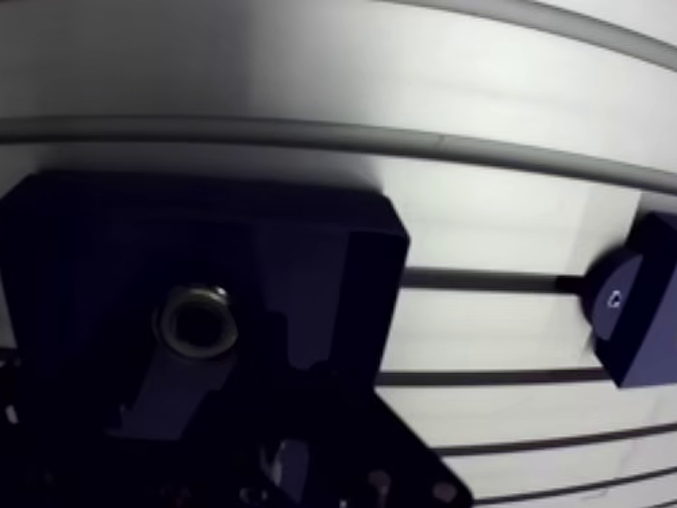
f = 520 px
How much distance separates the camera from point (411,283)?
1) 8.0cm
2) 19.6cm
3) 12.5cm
2)
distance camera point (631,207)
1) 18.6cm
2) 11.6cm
1)
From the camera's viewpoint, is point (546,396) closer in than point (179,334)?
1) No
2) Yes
1)
